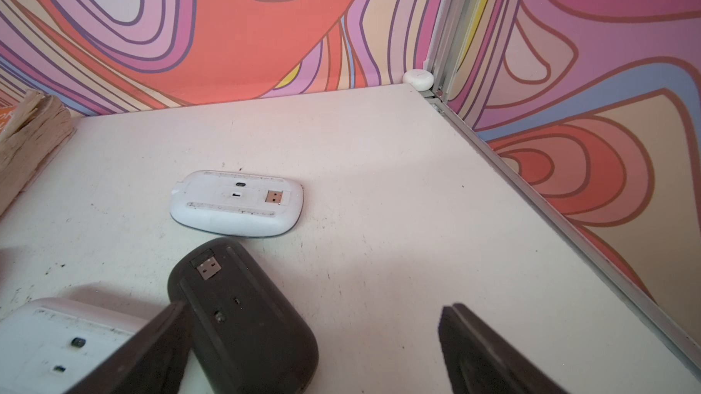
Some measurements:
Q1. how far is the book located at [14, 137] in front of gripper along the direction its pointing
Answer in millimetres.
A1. About 174 millimetres, forward only.

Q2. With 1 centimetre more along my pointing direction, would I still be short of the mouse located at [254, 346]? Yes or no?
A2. Yes

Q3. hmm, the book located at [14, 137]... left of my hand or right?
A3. Left, that's it.

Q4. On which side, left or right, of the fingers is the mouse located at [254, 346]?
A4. Left, no doubt.

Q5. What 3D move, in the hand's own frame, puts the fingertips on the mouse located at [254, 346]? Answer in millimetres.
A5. You'd move 36 millimetres to the left, 55 millimetres down and 23 millimetres forward.

